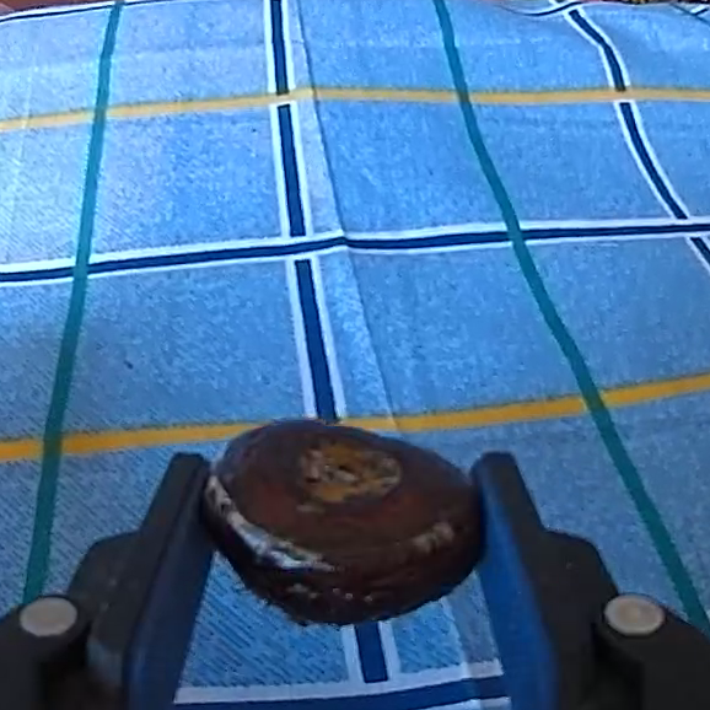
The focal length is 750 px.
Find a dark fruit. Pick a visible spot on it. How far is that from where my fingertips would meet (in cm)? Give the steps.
Where the fingertips would meet: at (340, 479), depth ~ 13.1 cm
Dark fruit: at (345, 527), depth ~ 9.9 cm
Forward = object depth - fingertip depth = 9.9 - 13.1 = -3.2 cm
Right of the fingertips ~ 0.1 cm
Down from the fingertips ~ -0.1 cm
Total distance = sqrt(forward**2 + right**2 + down**2) = sqrt((-3.2)**2 + 0.1**2 + (-0.1)**2) = 3.2 cm
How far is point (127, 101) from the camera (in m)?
0.30
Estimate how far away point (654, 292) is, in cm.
24.8
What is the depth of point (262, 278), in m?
0.25
